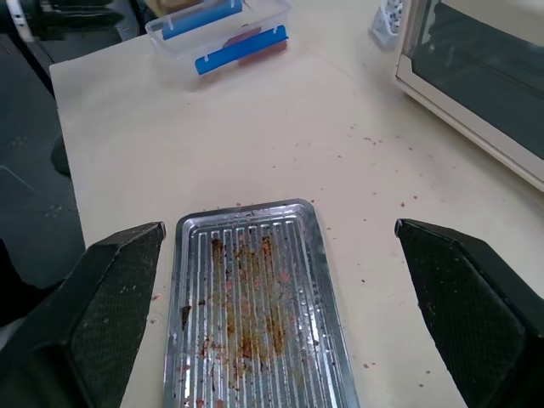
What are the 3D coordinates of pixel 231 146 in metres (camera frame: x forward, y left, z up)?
(0.397, 0.041, 0.066)

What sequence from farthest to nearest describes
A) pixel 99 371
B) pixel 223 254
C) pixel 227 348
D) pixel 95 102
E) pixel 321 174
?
pixel 95 102
pixel 321 174
pixel 223 254
pixel 227 348
pixel 99 371

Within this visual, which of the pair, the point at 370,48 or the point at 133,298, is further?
the point at 370,48

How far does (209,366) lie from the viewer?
0.801 feet

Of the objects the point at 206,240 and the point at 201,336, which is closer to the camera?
the point at 201,336

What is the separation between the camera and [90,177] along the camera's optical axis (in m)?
0.394

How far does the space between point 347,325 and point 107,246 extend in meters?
0.219

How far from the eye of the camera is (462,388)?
0.071 m

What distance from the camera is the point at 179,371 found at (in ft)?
0.798

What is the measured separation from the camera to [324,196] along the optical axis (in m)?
0.333

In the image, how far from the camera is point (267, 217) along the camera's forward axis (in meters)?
0.319

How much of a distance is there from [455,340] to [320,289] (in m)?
0.197

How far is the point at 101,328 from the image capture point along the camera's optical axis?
6.4 centimetres

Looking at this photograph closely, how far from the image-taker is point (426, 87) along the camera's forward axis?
1.177 feet

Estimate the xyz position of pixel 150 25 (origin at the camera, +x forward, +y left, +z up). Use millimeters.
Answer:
(510, 179, 273)

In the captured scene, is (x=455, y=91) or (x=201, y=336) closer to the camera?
(x=201, y=336)

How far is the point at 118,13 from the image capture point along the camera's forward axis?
1.486ft

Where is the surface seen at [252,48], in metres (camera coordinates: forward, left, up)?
(0.467, 0.019, 0.216)

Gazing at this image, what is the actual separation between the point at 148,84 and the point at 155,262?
0.479 metres

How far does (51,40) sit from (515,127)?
523mm

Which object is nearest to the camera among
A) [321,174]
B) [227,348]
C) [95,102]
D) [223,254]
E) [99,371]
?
[99,371]

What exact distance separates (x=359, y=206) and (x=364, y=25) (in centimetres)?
36.8

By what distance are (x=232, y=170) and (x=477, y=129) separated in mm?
247
